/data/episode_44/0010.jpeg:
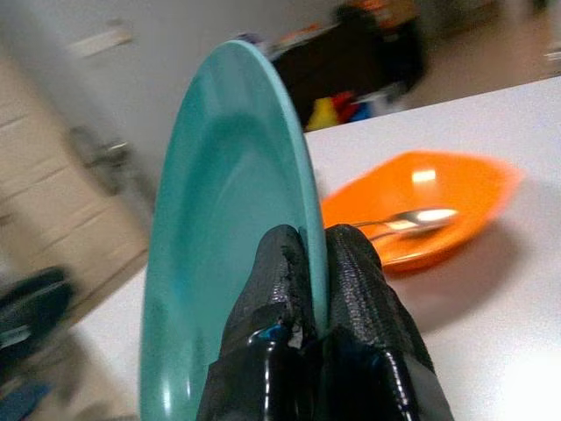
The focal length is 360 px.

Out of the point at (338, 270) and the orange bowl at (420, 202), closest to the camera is the point at (338, 270).
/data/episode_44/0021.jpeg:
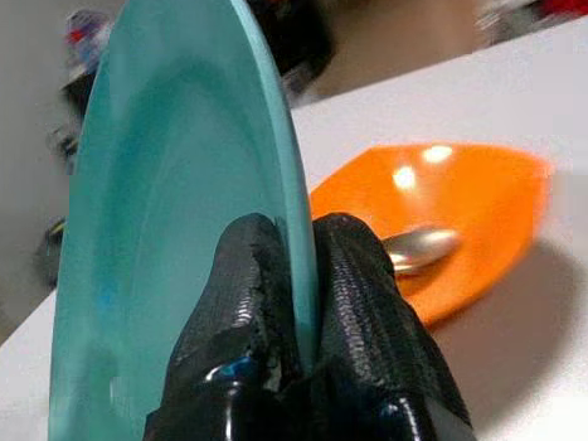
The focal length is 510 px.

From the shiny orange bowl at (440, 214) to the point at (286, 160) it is 30.1 cm.
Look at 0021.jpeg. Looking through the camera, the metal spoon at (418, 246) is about 34.1 cm away.
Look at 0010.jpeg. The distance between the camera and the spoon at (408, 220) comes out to 36.1 cm.
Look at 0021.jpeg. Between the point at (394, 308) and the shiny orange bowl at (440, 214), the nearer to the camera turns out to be the point at (394, 308).
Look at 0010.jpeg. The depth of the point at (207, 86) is 16.6 cm.
